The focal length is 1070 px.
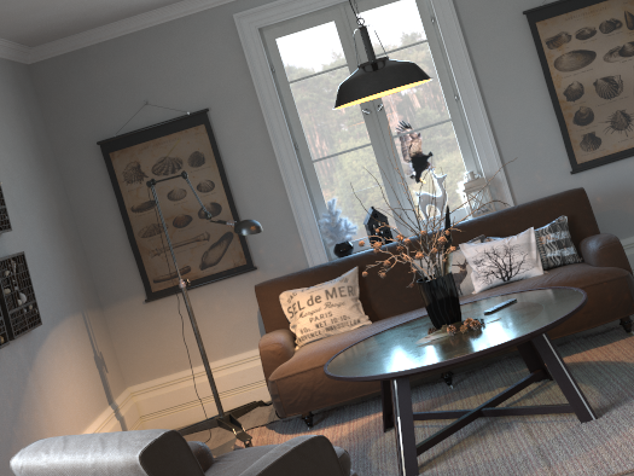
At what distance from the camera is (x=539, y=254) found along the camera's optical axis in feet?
20.7

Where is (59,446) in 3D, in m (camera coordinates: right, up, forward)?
(-0.86, -0.69, 3.63)

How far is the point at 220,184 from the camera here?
7.21 meters

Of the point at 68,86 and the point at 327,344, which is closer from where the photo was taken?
the point at 327,344

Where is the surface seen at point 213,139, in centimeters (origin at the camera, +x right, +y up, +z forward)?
(-70, 66, 719)

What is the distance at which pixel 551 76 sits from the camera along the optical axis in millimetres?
7062

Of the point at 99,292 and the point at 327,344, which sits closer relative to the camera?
the point at 327,344

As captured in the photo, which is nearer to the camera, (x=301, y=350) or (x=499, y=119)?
(x=301, y=350)

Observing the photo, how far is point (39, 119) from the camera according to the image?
23.4ft

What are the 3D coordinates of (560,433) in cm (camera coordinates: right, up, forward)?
(106, -84, 470)

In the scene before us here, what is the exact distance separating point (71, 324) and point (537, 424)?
3032 millimetres

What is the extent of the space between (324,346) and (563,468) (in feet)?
6.84

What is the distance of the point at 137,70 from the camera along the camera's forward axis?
7213 millimetres

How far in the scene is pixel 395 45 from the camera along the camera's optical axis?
7.17 metres

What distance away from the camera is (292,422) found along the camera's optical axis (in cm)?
636

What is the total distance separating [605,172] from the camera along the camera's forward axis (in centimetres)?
714

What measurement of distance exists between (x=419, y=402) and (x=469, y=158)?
1959mm

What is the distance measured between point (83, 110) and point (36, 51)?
0.50m

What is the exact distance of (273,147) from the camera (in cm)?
718

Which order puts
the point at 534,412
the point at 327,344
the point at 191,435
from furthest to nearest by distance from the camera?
1. the point at 191,435
2. the point at 327,344
3. the point at 534,412

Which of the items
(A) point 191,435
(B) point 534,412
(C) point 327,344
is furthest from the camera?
(A) point 191,435

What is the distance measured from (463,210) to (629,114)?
1279 millimetres

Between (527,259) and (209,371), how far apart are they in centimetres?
196
